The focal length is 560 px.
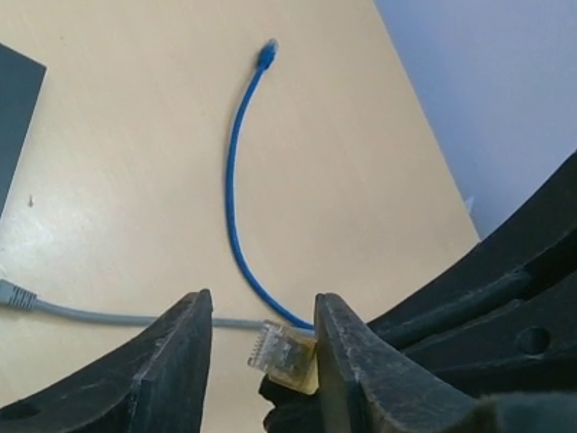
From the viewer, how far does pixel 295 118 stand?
1.836ft

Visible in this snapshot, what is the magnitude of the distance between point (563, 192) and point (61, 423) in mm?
146

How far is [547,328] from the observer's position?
0.145 metres

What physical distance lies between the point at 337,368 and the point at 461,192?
2.408ft

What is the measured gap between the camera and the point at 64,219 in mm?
365

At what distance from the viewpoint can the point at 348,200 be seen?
22.93 inches

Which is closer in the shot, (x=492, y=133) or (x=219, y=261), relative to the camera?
(x=219, y=261)

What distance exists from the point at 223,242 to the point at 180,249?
0.139ft

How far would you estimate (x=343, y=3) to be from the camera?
0.687 m

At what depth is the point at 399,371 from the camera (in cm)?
8.9

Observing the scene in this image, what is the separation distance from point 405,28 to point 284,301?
45.7 cm

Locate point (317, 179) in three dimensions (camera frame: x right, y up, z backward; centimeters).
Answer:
(2.8, 3.6, -55.6)

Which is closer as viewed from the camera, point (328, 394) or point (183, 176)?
point (328, 394)

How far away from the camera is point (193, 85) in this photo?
477 mm

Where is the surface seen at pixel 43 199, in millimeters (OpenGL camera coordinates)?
(-157, 11, -359)

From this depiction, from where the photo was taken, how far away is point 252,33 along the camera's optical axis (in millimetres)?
551

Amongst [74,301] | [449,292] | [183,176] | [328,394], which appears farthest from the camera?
[183,176]
